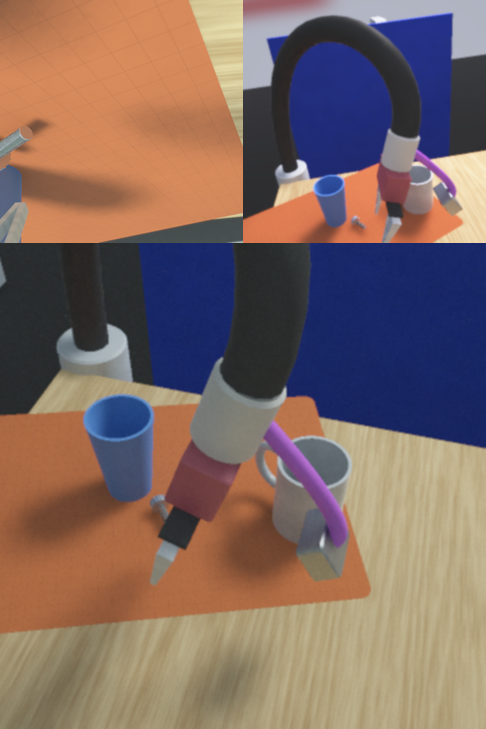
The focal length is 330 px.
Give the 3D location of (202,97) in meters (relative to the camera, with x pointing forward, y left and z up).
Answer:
(0.167, -0.042, 0.013)

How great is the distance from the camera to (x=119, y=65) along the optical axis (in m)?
0.145

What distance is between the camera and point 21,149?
0.203m

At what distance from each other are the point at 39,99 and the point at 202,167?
0.439 feet

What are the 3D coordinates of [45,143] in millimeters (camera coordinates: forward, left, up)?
(198, 44, -13)

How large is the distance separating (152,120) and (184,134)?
2.7cm

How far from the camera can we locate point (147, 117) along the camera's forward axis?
7.11 inches

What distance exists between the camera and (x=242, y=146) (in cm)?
21.6

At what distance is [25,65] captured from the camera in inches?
5.63

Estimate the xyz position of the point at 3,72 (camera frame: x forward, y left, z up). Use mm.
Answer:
(146, 50, 21)

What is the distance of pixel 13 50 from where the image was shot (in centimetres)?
13.6

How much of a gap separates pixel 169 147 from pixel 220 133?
0.034 meters

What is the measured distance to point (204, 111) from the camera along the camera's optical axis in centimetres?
17.8

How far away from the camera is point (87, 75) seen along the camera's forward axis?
0.150 meters

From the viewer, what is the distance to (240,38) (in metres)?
0.135
